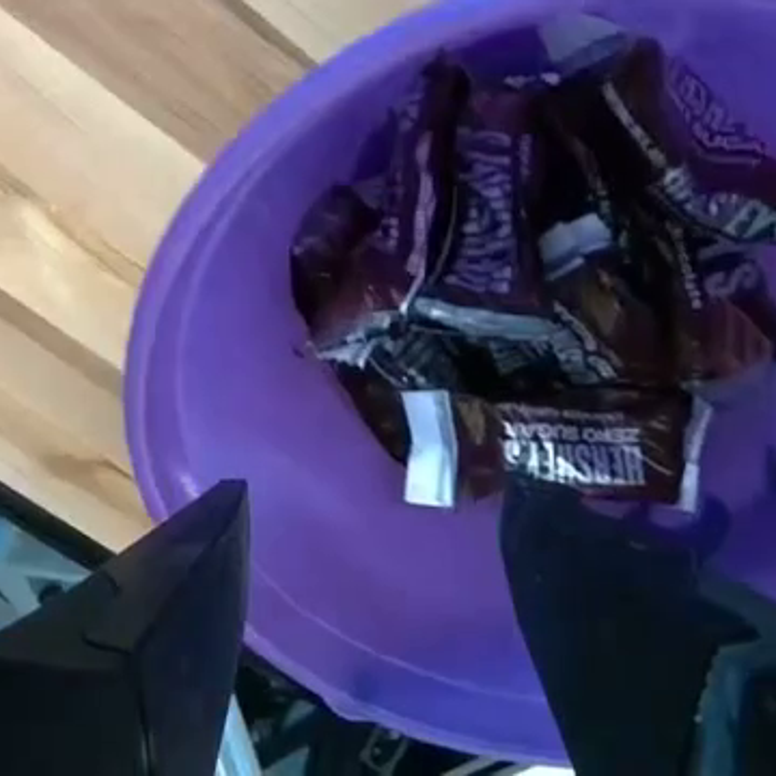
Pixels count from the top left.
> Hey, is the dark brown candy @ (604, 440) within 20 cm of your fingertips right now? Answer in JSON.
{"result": true}
